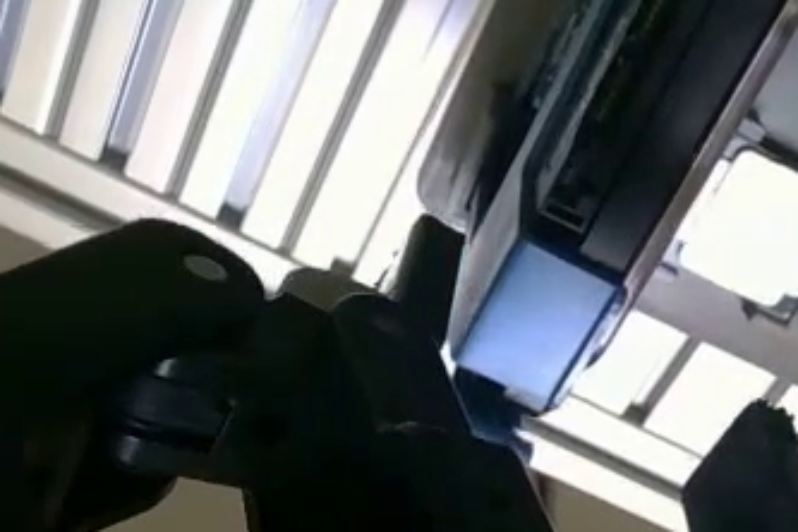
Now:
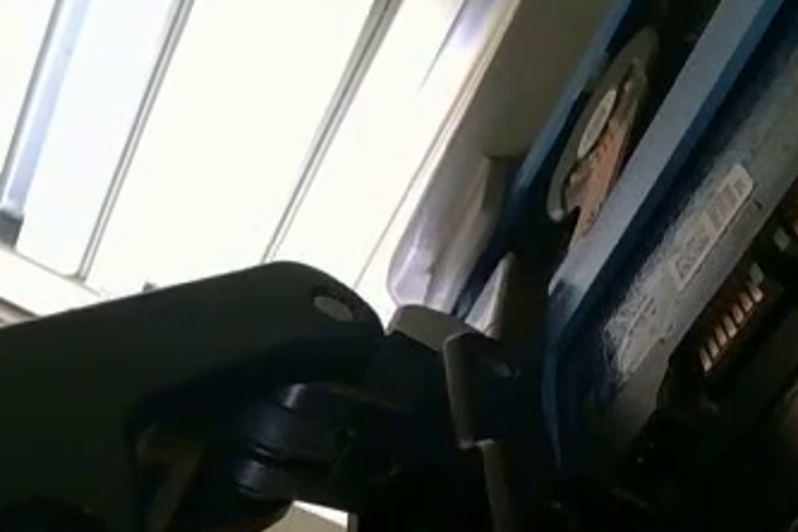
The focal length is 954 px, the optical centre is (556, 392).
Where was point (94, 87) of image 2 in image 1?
[184, 47]
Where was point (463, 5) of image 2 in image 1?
out of view
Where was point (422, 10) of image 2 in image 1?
out of view
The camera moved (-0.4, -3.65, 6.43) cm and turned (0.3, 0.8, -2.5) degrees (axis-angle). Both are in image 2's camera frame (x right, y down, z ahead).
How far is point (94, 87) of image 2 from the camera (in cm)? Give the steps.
Match in image 1: (184, 47)
Lens distortion: small
With the camera's turn undone = (184, 47) rotated by (-0.3, -0.8, 2.5) degrees = (185, 35)
Shift in x = 185 - 94 = 91 px
Pixels from centre = 185 - 556 = -371 px
Depth = (focal length * move right - pixels from centre * move ahead) / shift = (954 * (-0.4) - (-371) * 6.43) / 91 = (-381.6 - (-2385.53)) / 91 = 2003.93 / 91 = 22.0 cm
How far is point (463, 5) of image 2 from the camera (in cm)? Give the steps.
Match in image 1: out of view, so can't triangulate
Estimated depth ~ 21.2 cm
